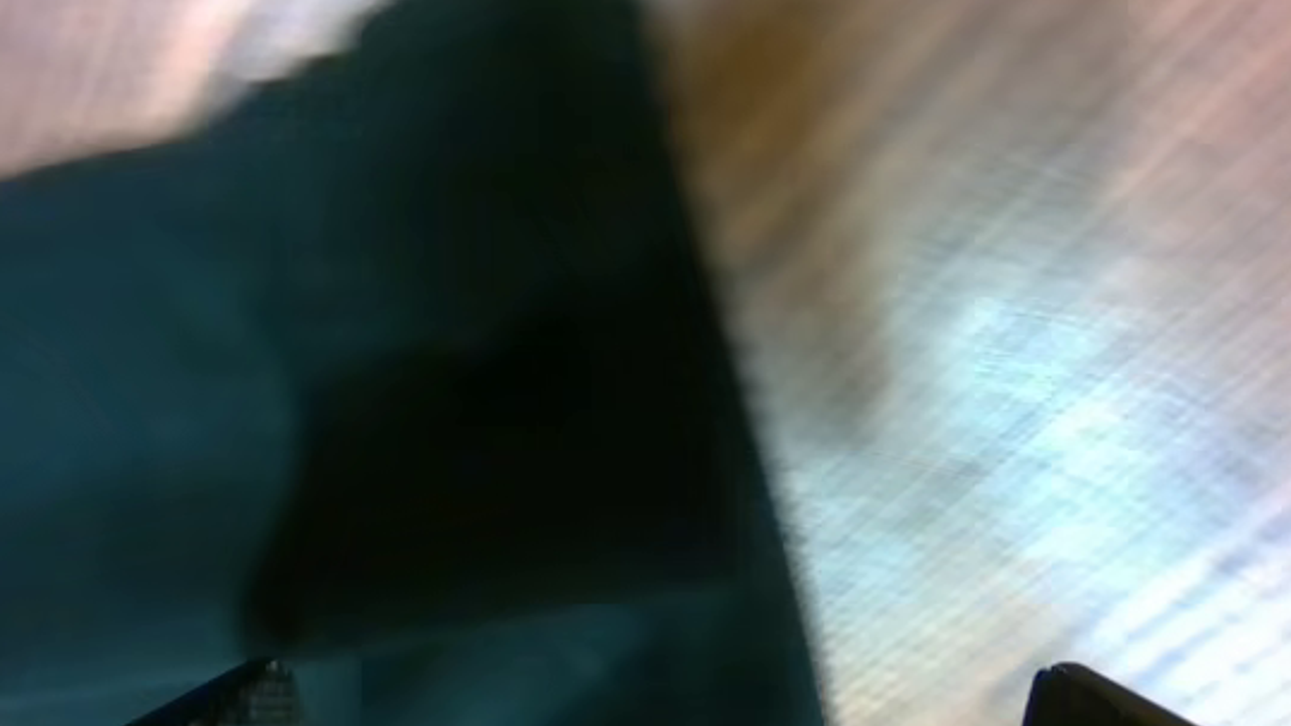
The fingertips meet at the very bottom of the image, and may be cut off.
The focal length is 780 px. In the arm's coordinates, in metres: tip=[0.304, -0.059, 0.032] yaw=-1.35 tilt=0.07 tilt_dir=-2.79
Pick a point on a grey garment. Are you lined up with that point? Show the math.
Grey garment: pixel (324, 425)
Spot straight below the gripper: (659, 510)
Error right in the picture ≈ -0.054 m
Error up in the picture ≈ 0.015 m
Picture right, in the arm's axes = (cos(yaw), sin(yaw)) = (cos(-1.35), sin(-1.35)) = (0.219, -0.976)
Picture up, in the arm's axes = (-sin(yaw), cos(yaw)) = (0.976, 0.219)
Move = error right × picture right + error up × picture up = -0.054 × (0.219, -0.976) + 0.015 × (0.976, 0.219) = (0.003, 0.056) m
New position = tip + move = (0.304, -0.059) + (0.003, 0.056) = (0.307, -0.003) m
Distance to move = √(0.003² + 0.056²) = 0.056 m
Lined up (within 0.02 m)? 0.056 ≥ 0.02, so no
